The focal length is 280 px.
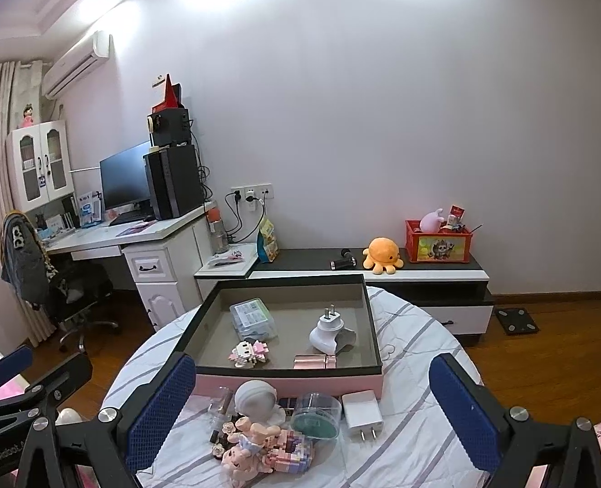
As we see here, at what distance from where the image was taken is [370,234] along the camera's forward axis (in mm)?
1528

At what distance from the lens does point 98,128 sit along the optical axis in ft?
5.26

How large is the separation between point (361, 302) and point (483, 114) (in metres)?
1.37

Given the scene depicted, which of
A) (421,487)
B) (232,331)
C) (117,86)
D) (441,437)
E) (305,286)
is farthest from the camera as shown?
(117,86)

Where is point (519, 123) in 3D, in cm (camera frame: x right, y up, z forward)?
(120.8, 73.0, 110.9)

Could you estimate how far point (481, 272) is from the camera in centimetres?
114.6

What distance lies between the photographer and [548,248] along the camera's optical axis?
1.29 metres

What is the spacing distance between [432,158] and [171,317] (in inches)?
63.14

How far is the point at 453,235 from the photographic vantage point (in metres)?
1.22

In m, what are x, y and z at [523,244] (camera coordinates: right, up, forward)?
(1.378, 0.041, 1.334)

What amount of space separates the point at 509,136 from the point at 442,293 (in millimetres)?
986

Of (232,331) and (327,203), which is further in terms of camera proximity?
(327,203)

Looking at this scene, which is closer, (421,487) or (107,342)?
(421,487)

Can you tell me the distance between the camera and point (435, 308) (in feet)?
3.88

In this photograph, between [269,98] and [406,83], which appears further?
[269,98]

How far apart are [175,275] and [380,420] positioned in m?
1.20

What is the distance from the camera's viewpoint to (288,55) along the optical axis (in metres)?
1.26

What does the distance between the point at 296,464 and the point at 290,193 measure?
141.6cm

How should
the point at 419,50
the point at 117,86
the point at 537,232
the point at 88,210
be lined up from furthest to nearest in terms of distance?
the point at 88,210
the point at 117,86
the point at 537,232
the point at 419,50

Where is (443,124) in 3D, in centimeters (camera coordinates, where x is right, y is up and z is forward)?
(73.6, 65.2, 123.7)

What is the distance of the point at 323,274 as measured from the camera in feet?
4.25

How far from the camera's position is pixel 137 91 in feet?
4.77

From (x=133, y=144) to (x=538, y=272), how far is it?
2.86 metres
